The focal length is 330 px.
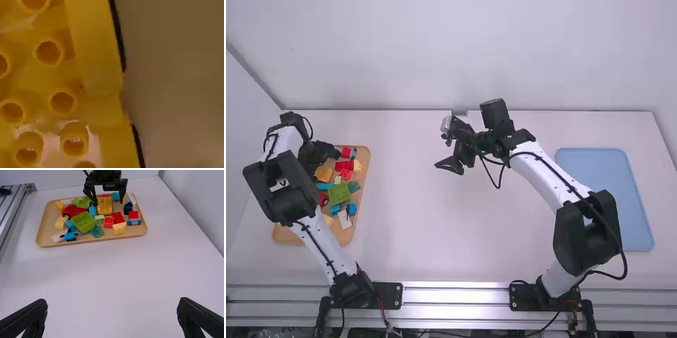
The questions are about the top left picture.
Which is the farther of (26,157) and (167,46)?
(167,46)

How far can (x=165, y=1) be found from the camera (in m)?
0.122

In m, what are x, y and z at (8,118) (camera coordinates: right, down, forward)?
(-0.031, 0.010, 0.096)

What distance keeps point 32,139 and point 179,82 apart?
0.205 feet

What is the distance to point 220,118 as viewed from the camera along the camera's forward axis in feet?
0.448

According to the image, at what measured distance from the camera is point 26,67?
0.095 meters

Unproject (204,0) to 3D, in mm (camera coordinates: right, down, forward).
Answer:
(35, -31, 123)

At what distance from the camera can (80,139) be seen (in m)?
0.104

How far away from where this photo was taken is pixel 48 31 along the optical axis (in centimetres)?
9.3

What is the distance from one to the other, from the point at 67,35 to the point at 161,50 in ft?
0.152

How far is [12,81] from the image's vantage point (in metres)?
0.096

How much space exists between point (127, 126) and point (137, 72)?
3.0 centimetres

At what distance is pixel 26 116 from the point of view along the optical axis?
9.7 centimetres

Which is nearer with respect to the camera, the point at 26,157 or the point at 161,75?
the point at 26,157

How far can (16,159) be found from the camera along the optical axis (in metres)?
0.102

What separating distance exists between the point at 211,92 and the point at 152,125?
0.090 ft

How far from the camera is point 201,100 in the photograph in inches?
5.27

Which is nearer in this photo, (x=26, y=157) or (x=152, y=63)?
(x=26, y=157)

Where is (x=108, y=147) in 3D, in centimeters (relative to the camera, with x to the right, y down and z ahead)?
(-0.1, 2.1, 10.4)

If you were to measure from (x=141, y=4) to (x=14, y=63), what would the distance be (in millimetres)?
53
